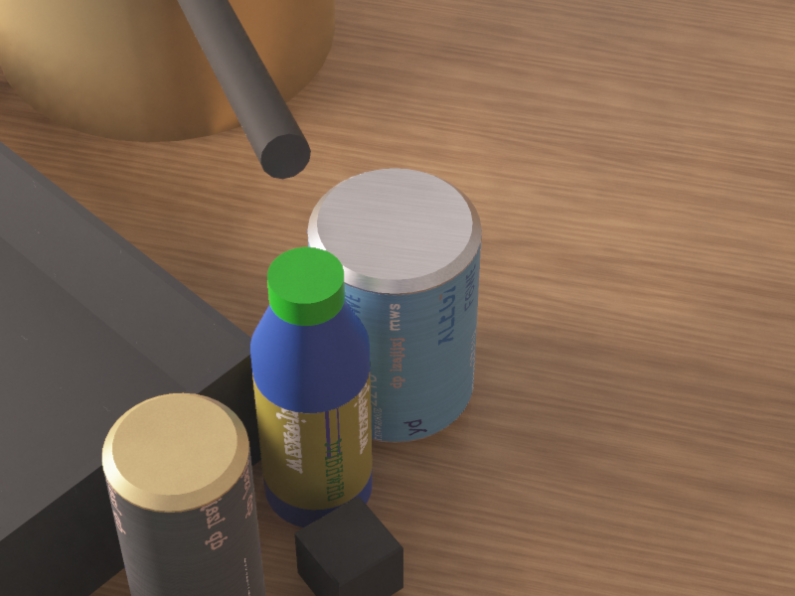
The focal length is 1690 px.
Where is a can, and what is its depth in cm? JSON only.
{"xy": [408, 292], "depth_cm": 69.6}
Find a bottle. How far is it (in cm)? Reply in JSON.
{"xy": [311, 389], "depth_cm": 67.3}
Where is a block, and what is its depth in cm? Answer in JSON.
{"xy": [350, 553], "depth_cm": 69.9}
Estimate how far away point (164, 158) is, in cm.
90.3
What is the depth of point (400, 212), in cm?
72.2
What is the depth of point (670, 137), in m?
0.914
